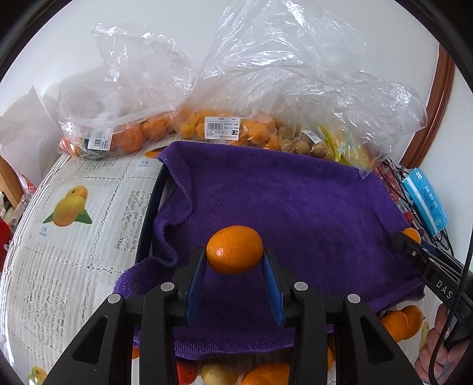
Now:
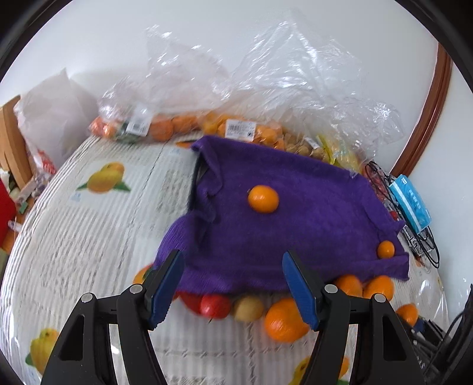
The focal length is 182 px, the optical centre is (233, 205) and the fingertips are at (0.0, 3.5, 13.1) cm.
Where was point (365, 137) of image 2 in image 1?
[378, 129]
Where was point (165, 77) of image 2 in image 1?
[121, 78]
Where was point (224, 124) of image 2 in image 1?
[202, 123]
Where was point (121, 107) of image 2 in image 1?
[79, 121]
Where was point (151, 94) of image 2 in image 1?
[110, 100]
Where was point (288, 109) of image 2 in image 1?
[279, 98]
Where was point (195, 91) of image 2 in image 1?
[160, 88]
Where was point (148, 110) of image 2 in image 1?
[109, 119]
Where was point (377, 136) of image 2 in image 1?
[397, 129]
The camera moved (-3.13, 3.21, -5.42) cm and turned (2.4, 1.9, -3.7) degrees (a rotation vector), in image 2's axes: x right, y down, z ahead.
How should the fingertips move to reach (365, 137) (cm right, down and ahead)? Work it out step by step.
In image 1: (378, 129)
Lens distortion: too large to triangulate
Depth by eye ≈ 21.8 cm
Right of the camera ≈ 20.9 cm
Down from the camera ≈ -10.8 cm
From the fingertips = (right, down, depth) - fingertips = (20.9, -10.8, 21.8) - (0.0, 3.5, 13.1) = (20.9, -14.3, 8.7) cm
Between the fingers? no
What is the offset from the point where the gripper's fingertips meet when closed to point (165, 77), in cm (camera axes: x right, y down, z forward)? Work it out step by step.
In image 1: (121, 78)
Lens distortion: too large to triangulate
Depth by eye ≈ 18.8 cm
Right of the camera ≈ -9.2 cm
Down from the camera ≈ -17.3 cm
From the fingertips = (right, down, depth) - fingertips = (-9.2, -17.3, 18.8) - (0.0, 3.5, 13.1) = (-9.2, -20.8, 5.7) cm
Between the fingers? no
